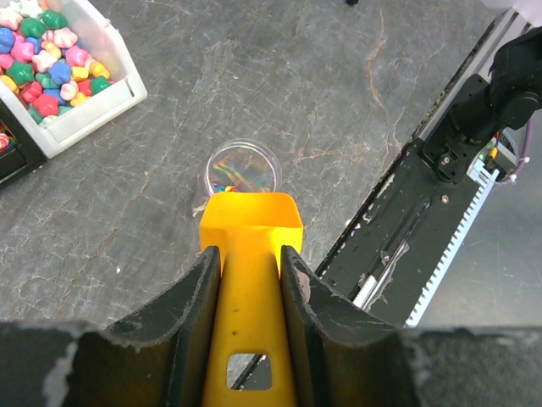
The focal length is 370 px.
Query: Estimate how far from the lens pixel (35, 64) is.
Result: 36.0 cm
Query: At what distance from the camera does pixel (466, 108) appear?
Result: 51.1 cm
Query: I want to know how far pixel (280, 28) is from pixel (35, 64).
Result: 30.7 cm
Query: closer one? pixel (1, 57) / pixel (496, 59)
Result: pixel (1, 57)
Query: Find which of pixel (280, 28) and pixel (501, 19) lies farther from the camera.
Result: pixel (501, 19)
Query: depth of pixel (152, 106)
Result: 41.4 cm
